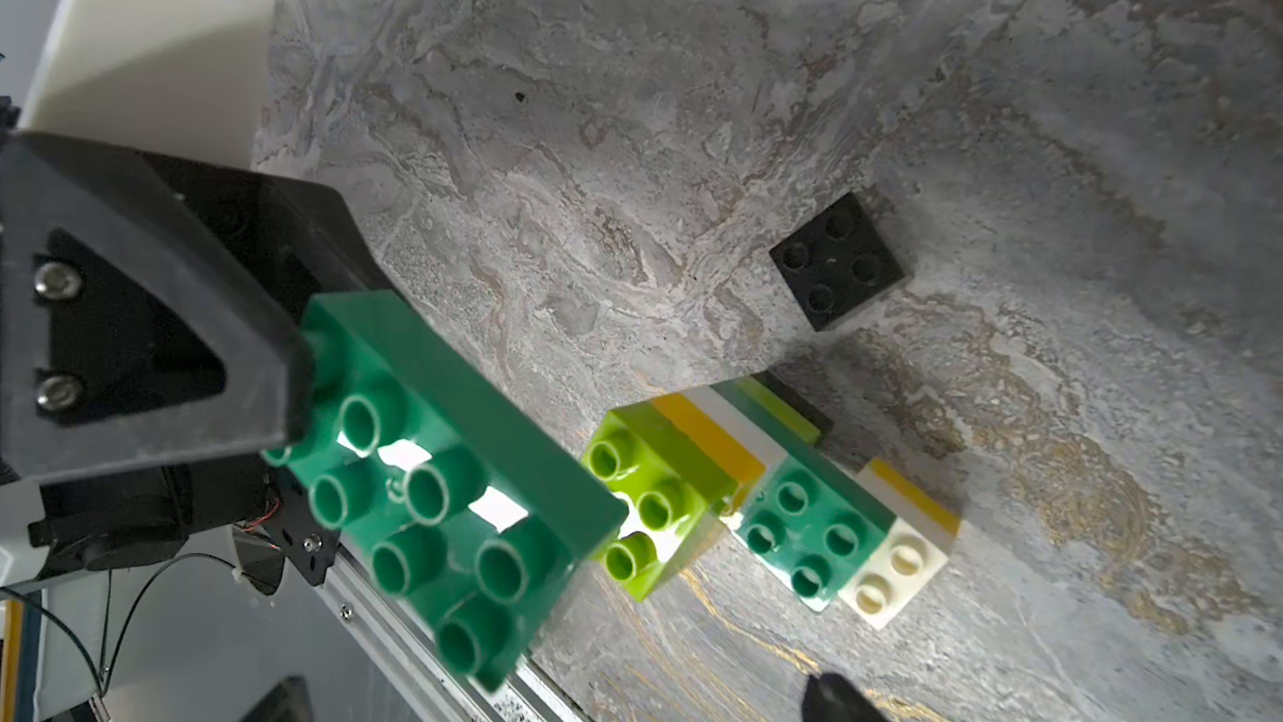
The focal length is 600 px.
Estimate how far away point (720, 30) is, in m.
0.241
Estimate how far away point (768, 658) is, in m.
0.243
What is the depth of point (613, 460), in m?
0.157
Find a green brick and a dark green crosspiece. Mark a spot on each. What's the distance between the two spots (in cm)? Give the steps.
Green brick: at (816, 524), depth ~ 17.5 cm
Dark green crosspiece: at (469, 513), depth ~ 9.4 cm
Difference across the image ~ 9.0 cm
Depth difference = 17.5 - 9.4 = 8.1 cm
Distance = sqrt(difference across the image**2 + depth difference**2) = sqrt(9.0**2 + 8.1**2) = 12.1 cm
